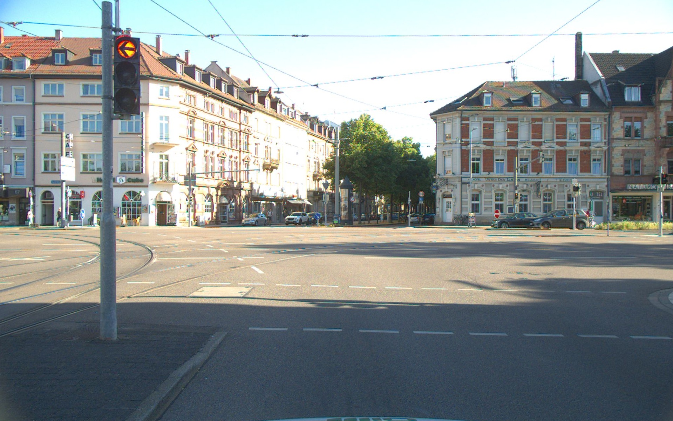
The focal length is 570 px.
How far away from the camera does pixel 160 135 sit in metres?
57.6

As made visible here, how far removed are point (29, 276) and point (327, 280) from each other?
6.19 m

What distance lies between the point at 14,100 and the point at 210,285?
56.8 metres

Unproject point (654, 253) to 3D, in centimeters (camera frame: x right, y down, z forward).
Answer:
(1064, 150, 1926)

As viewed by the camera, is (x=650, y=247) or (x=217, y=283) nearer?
(x=217, y=283)

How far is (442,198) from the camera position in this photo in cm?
5955

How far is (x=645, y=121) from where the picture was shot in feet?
191

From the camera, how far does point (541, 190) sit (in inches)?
2270

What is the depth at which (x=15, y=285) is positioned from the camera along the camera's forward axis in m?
10.5

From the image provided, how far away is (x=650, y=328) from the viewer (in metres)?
7.50

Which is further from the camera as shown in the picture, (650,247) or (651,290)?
(650,247)

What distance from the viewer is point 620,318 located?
27.0ft

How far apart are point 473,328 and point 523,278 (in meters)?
5.60

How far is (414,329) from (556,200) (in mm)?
55087

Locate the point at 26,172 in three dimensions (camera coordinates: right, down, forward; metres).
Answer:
(-31.72, -3.30, 56.85)

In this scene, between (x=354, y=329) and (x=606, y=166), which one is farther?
(x=606, y=166)

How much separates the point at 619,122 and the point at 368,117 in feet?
92.4

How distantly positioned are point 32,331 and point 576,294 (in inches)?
346

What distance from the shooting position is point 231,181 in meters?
70.9

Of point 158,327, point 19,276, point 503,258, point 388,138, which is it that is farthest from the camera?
point 388,138

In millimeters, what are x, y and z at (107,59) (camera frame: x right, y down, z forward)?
(-2533, -1520, 6106)

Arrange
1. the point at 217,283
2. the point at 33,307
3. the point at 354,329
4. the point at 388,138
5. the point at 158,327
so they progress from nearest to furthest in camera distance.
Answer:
the point at 158,327
the point at 354,329
the point at 33,307
the point at 217,283
the point at 388,138

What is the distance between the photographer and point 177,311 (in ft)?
25.6
